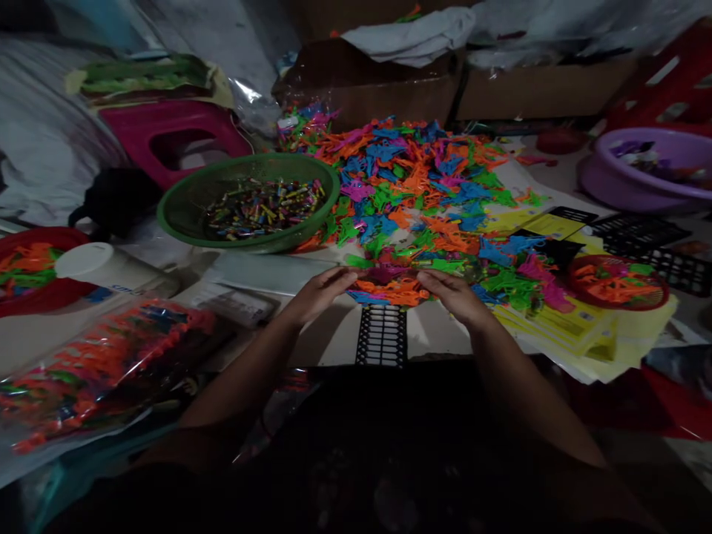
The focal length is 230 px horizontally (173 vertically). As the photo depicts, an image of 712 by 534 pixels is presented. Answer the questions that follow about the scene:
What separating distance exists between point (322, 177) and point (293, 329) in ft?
1.449

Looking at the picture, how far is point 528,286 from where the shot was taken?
434 millimetres

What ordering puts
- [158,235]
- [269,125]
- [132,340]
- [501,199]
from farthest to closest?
[269,125] > [501,199] > [158,235] > [132,340]

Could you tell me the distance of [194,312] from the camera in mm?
362

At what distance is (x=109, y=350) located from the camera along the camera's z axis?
0.321 m

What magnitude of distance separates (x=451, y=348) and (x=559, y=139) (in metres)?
0.936

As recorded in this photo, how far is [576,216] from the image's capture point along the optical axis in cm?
54.1

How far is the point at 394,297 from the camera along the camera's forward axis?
1.183ft

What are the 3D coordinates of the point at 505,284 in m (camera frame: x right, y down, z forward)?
(0.275, 0.042, 0.431)

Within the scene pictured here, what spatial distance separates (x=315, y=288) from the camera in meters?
0.324

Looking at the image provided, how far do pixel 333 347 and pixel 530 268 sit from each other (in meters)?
0.414

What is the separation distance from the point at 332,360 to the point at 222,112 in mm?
792

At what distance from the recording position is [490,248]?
0.461 metres

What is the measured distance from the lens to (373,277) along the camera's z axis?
0.469 m

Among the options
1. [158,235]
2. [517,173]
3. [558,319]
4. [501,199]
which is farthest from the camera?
[517,173]

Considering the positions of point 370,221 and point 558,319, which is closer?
point 558,319

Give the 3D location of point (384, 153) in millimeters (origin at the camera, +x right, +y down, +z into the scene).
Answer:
(65, -338, 529)

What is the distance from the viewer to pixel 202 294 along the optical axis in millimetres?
462

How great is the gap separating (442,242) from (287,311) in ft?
1.193

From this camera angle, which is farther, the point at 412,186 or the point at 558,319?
the point at 412,186

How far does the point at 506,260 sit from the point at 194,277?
2.178 ft

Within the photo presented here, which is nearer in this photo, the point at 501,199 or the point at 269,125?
the point at 501,199

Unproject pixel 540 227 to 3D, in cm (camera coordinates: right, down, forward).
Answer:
(41.2, -11.8, 52.5)
